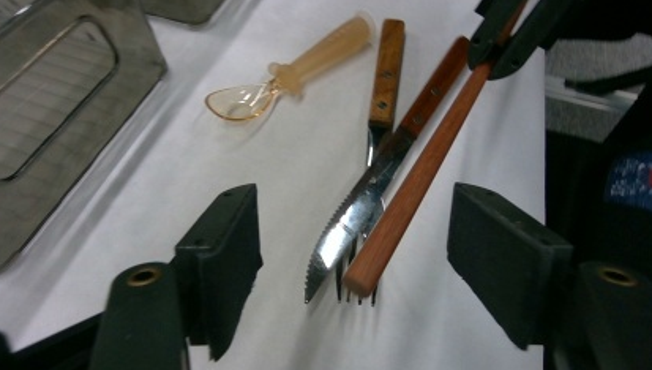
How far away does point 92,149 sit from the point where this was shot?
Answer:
The camera is 183 mm from point 92,149.
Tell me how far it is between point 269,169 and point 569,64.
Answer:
Estimated: 1350 mm.
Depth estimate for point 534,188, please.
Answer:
Around 191 mm.
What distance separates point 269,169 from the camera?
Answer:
Close to 191 mm.
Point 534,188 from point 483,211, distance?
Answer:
~132 mm
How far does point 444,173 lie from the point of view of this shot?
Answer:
Around 194 mm.
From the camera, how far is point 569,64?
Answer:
Its depth is about 1152 mm.
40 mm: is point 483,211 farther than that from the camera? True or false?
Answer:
True.
